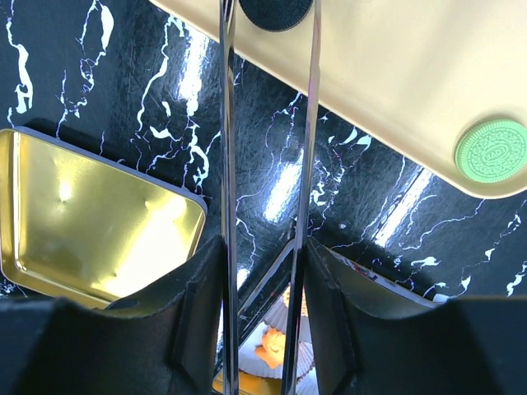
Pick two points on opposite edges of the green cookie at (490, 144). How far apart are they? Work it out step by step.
Actual span ≈ 4.4 cm
Edge pixels: (490, 120), (490, 183)
Span in pixels = 183 − 120 = 63 px
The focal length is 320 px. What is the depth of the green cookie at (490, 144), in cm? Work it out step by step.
Depth = focal length × actual span / span in pixels = 320 × 4.4 / 63 = 22.3 cm
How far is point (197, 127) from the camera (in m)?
0.242
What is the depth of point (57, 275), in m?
0.331
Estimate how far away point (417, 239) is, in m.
0.267
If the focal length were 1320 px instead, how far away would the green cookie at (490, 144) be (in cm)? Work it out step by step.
Depth = focal length × actual span / span in pixels = 1320 × 4.4 / 63 = 92.2 cm
